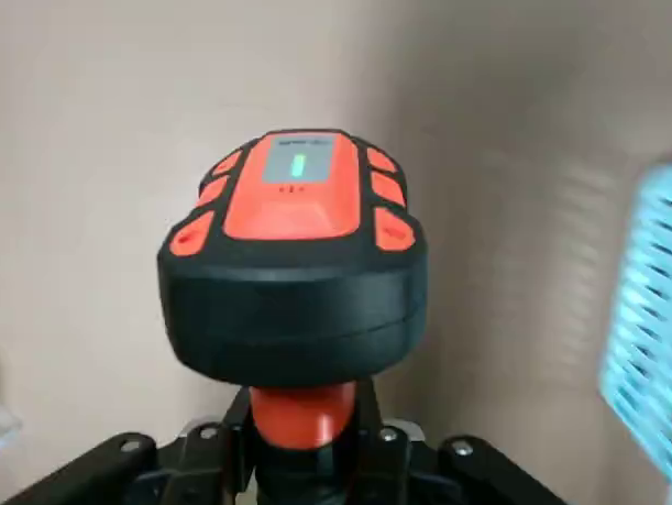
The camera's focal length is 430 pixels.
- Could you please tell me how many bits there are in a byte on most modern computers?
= Eight bits
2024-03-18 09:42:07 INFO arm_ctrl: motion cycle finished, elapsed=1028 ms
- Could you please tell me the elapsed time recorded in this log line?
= The elapsed time recorded is 1028 ms.
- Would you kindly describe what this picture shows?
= A black and orange handheld device, which looks like a scanner, is held by black gripper fingers above a plain pale surface, with part of a slotted light blue plastic item at the right.
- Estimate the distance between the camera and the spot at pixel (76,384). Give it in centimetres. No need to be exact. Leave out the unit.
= 49
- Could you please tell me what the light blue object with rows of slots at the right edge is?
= It looks like part of a light blue plastic basket or crate.
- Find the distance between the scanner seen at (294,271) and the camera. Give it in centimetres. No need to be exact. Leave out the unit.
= 8
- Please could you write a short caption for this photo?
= Gripper holding an orange and black device
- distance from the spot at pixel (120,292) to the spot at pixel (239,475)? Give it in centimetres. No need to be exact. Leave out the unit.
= 40
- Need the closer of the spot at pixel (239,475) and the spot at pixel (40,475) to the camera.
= spot at pixel (239,475)
